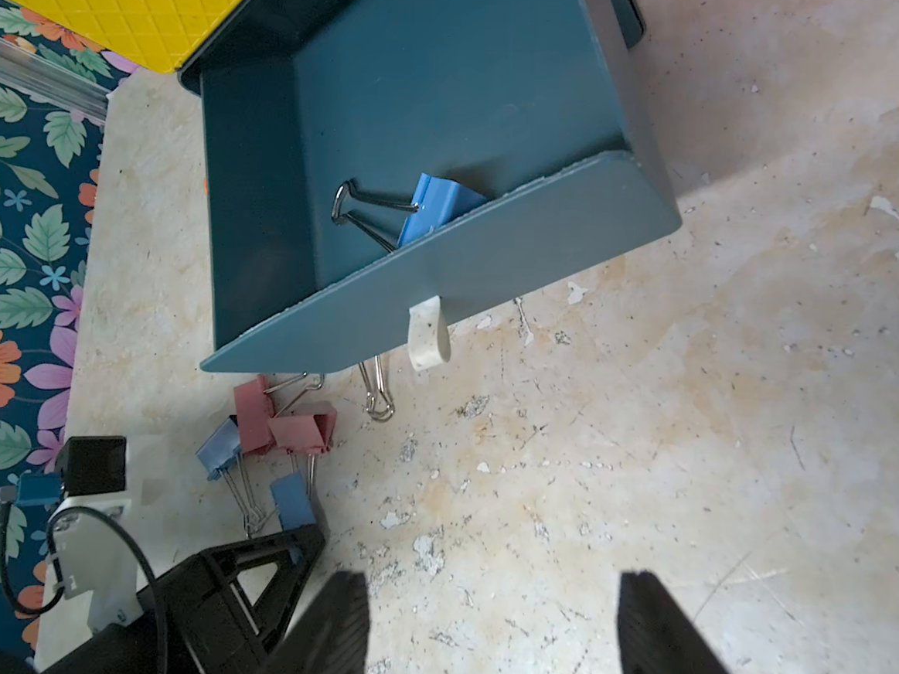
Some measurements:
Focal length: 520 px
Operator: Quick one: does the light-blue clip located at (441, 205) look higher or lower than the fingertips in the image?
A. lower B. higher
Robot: B. higher
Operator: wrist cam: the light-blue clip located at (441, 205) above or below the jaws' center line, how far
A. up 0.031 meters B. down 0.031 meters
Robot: A. up 0.031 meters
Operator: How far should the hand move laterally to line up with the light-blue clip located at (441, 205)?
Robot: left 0.017 meters
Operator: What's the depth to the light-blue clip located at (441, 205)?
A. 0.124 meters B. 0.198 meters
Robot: B. 0.198 meters
